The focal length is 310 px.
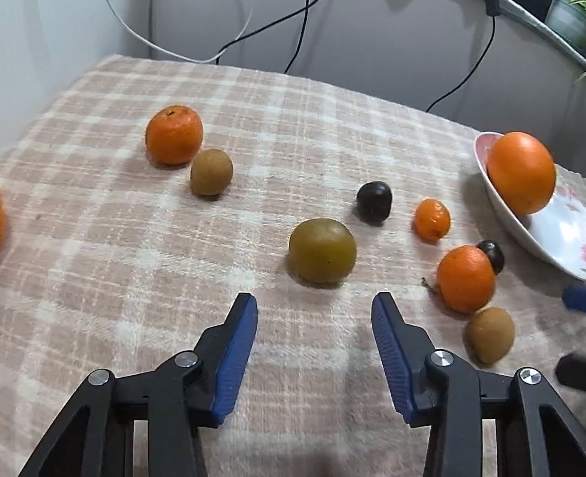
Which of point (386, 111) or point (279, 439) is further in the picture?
point (386, 111)

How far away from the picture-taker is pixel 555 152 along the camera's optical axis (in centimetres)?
49.9

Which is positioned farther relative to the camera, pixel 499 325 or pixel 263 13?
pixel 263 13

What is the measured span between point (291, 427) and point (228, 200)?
126mm

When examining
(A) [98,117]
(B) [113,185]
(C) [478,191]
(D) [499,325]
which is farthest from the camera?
(C) [478,191]

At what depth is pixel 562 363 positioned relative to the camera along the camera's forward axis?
0.14 m

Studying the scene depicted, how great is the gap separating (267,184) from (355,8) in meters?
0.35

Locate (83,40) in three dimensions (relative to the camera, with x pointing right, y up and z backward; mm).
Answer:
(-234, 207, -222)

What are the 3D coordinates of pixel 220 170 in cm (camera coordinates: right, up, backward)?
(-4.1, 3.8, -16.7)

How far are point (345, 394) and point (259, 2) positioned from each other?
467mm

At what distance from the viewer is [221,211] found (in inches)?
6.75

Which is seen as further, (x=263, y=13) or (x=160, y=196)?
(x=263, y=13)

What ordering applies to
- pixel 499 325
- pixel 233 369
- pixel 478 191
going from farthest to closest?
pixel 478 191
pixel 499 325
pixel 233 369

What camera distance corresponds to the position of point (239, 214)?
17.3 centimetres

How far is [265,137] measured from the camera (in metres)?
0.22

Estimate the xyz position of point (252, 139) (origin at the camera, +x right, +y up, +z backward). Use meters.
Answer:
(-0.031, 0.072, -0.215)

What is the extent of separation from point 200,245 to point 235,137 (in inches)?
3.81

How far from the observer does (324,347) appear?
0.13 m

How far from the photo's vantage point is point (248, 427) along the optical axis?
0.349 ft

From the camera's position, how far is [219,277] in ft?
0.48

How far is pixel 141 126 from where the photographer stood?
0.661 feet

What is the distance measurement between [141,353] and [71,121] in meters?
0.20
